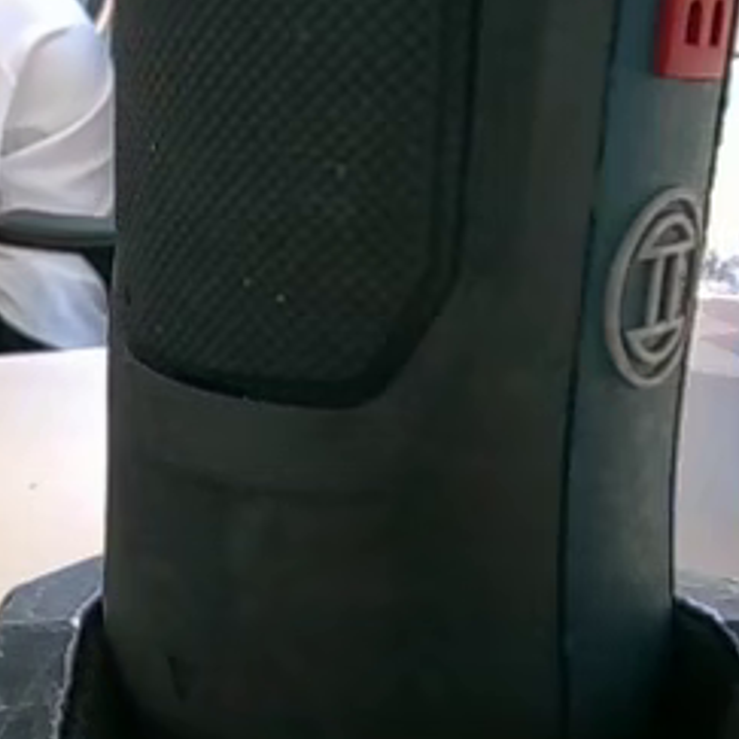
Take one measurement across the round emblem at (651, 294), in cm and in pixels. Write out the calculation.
Physical span ≈ 1.0 cm
Edge pixels: (642, 387), (661, 194)
Span in pixels = √((661 - 642)² + (387 - 194)²) = 194 px
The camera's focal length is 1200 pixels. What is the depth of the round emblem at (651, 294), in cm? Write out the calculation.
Distance from the camera = focal length · physical span / span in pixels = 1200 · 1.0 / 194 = 6.2 cm
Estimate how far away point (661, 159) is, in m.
0.062
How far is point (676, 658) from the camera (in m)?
0.078
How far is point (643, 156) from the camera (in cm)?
6.1
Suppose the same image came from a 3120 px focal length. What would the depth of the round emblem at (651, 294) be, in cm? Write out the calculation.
Distance from the camera = focal length · physical span / span in pixels = 3120 · 1.0 / 194 = 16.1 cm
